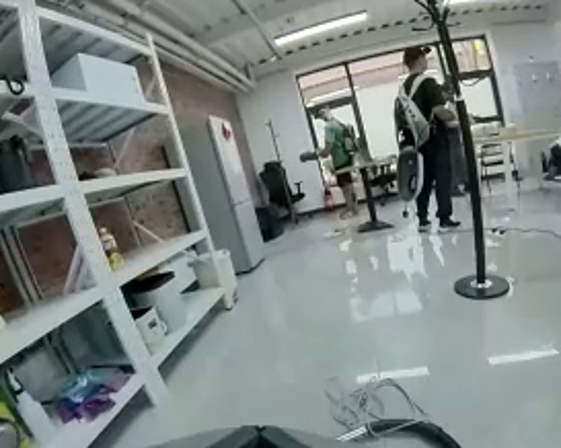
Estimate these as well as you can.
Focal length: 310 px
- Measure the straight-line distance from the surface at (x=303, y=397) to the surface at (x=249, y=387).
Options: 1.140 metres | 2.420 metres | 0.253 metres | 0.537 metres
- 0.253 metres
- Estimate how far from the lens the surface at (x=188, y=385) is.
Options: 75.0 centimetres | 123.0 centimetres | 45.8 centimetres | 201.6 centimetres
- 123.0 centimetres
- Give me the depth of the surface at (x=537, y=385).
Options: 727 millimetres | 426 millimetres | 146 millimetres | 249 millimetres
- 727 millimetres
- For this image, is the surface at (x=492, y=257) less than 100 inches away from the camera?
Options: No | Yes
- Yes
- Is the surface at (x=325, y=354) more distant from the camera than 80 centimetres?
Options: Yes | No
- Yes
